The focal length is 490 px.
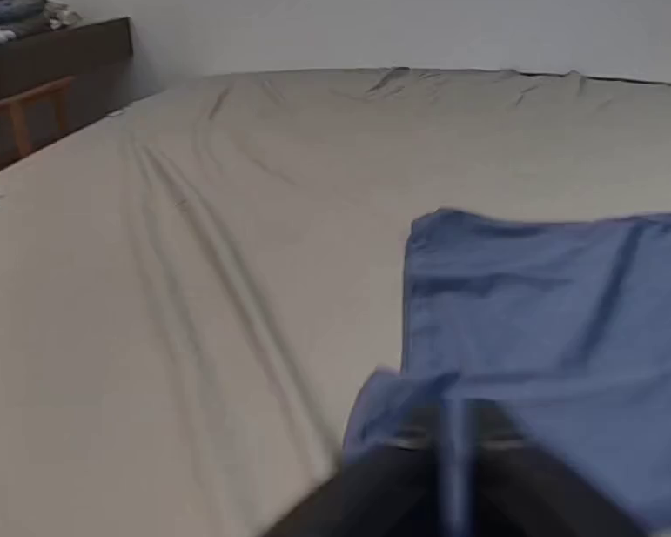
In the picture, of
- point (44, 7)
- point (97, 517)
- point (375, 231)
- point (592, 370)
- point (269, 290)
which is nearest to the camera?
point (97, 517)

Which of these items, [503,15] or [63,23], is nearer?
[503,15]

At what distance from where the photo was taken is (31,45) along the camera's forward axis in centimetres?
116.1

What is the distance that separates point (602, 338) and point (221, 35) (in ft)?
4.848

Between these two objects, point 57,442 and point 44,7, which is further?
point 44,7

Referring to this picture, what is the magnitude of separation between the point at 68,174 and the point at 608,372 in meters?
0.874

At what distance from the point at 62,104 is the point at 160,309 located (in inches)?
54.82

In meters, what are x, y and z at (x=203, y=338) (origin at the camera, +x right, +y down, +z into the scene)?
(-0.114, 0.061, 0.421)

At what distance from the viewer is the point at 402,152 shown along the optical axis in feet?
2.450

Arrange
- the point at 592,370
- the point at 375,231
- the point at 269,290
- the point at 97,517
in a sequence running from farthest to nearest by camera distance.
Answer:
1. the point at 375,231
2. the point at 269,290
3. the point at 592,370
4. the point at 97,517

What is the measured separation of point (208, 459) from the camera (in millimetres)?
315

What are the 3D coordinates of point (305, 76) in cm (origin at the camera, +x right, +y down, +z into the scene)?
(-9.9, -54.0, 134.6)

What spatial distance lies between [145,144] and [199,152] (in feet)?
0.522

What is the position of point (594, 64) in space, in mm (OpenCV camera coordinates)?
(718, -569, 1174)

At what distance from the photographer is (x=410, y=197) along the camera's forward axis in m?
0.606

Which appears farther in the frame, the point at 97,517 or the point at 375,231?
the point at 375,231

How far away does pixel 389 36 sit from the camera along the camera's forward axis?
4.294 feet

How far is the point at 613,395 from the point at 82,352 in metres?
0.430

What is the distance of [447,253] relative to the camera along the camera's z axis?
480 millimetres

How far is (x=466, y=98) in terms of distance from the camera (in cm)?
101.2

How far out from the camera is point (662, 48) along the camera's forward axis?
1.082m

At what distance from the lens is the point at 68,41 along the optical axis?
128.9cm

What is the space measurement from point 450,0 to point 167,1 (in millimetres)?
929
